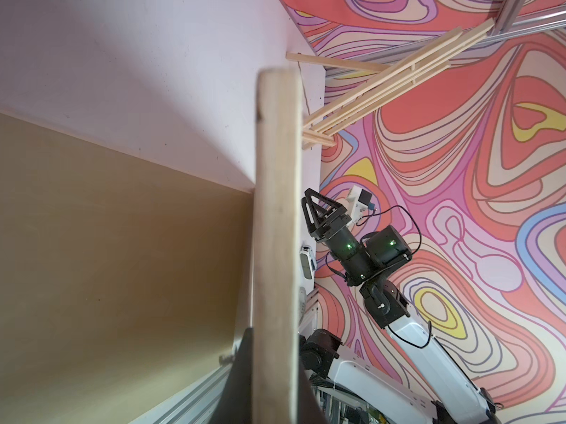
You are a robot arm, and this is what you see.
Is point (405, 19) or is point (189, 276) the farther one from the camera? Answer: point (405, 19)
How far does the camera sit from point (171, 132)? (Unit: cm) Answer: approximately 30.1 cm
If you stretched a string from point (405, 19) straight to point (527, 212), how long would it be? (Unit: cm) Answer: approximately 55.4 cm
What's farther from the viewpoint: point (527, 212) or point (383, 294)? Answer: point (527, 212)
